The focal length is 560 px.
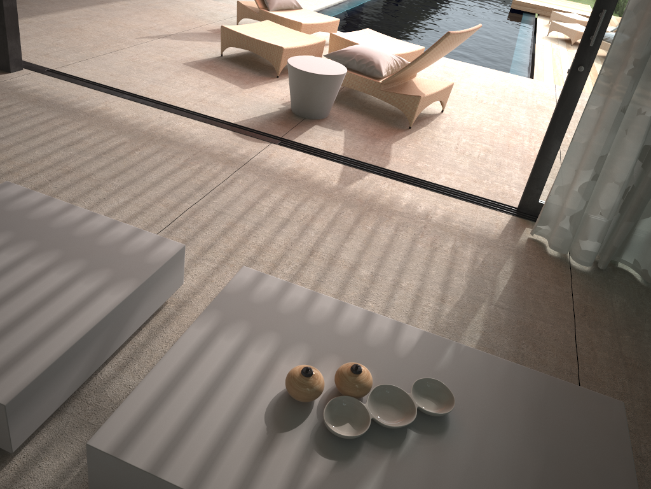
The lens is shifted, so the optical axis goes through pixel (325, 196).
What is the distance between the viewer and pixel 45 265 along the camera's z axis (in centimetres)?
203

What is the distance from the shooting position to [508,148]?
4604 millimetres

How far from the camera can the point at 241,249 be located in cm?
274

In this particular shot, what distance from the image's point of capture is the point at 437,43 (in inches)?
168

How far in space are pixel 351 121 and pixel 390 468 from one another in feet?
10.8

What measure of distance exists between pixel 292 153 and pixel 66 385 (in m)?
2.30

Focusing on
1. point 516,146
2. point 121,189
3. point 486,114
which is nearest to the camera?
point 121,189

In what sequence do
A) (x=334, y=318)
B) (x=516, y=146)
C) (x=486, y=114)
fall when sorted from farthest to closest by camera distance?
1. (x=486, y=114)
2. (x=516, y=146)
3. (x=334, y=318)

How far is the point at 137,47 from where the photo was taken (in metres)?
5.35

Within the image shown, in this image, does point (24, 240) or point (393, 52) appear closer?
point (24, 240)

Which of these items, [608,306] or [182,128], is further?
[182,128]

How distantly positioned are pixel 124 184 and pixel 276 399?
183cm

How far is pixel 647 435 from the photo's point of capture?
212 cm

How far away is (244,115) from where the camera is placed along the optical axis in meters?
4.30

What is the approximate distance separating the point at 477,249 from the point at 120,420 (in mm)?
2120

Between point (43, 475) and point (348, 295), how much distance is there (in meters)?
1.36

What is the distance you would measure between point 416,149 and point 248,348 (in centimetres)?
275

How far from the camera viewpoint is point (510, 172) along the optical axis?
418 cm

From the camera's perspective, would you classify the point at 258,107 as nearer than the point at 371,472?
No

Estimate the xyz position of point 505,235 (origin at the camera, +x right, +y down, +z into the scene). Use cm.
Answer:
(105, 22, 329)

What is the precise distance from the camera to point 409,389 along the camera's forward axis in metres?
1.79

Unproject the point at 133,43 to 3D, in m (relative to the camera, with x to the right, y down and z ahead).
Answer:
(-1.86, -1.48, 5.44)

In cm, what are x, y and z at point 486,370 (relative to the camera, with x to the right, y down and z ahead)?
(55, 59, 193)
